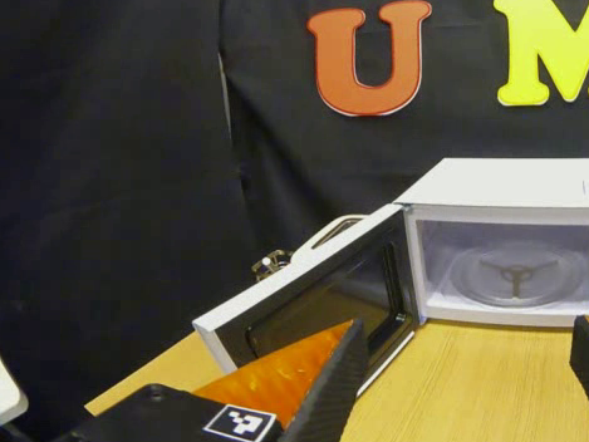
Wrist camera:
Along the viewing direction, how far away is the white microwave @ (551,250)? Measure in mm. It's 603 mm away.
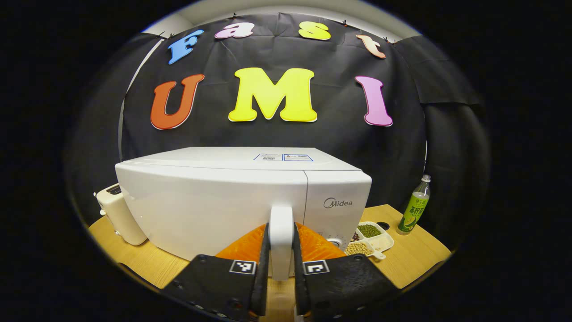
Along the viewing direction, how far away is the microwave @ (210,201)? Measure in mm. It's 123 mm away.
